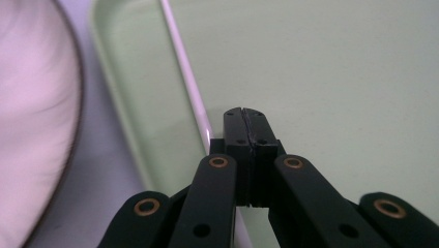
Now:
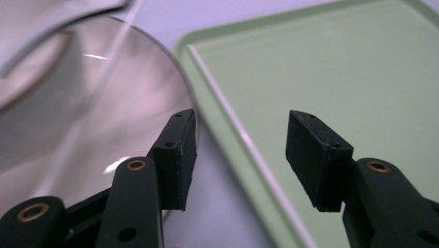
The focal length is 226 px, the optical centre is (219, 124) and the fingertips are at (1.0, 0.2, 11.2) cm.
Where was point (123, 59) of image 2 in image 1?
[6, 17]
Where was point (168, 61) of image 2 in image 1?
[58, 20]
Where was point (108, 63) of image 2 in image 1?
out of view
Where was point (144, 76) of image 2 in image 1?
[34, 48]
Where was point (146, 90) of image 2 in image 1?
[35, 71]
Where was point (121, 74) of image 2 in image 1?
[3, 42]
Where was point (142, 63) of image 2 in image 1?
[30, 24]
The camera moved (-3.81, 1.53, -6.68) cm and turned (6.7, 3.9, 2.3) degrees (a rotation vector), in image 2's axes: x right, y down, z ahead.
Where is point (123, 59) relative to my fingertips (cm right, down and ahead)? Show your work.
Same point in image 1: (6, 17)
Lens distortion: small
Without the rotation = (6, 17) rotated by (-6.7, -3.9, -2.3) degrees = (-18, 51)
Parallax in x = -18 - 123 = -141 px
Pixels from centre = -18 - 219 = -237 px
Depth = (focal length * move right - pixels from centre * move ahead) / parallax = (226 * (-3.81) - (-237) * (-6.68)) / (-141) = (-861.06 - 1583.16) / (-141) = -2444.22 / (-141) = 17.3 cm
Right of the camera = (x - centre x) * depth / focal length = (123 - 219) * 17.3 / 226 = -7.3 cm
Down from the camera = (y - centre y) * depth / focal length = (59 - 124) * 17.3 / 226 = -5.0 cm
Offset = (right, down, depth) - fingertips = (-7.3, -5.0, 17.3) - (1.0, 0.2, 11.2) = (-8.3, -5.2, 6.1) cm
Between the fingers? no
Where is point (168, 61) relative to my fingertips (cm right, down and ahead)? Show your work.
Same point in image 1: (58, 20)
Lens distortion: small
Without the rotation = (58, 20) rotated by (-6.7, -3.9, -2.3) degrees = (38, 53)
Parallax in x = 38 - 168 = -130 px
Pixels from centre = 38 - 219 = -181 px
Depth = (focal length * move right - pixels from centre * move ahead) / parallax = (226 * (-3.81) - (-181) * (-6.68)) / (-130) = (-861.06 - 1209.08) / (-130) = -2070.14 / (-130) = 15.9 cm
Right of the camera = (x - centre x) * depth / focal length = (168 - 219) * 15.9 / 226 = -3.6 cm
Down from the camera = (y - centre y) * depth / focal length = (61 - 124) * 15.9 / 226 = -4.4 cm
Offset = (right, down, depth) - fingertips = (-3.6, -4.4, 15.9) - (1.0, 0.2, 11.2) = (-4.6, -4.6, 4.7) cm
Between the fingers? no
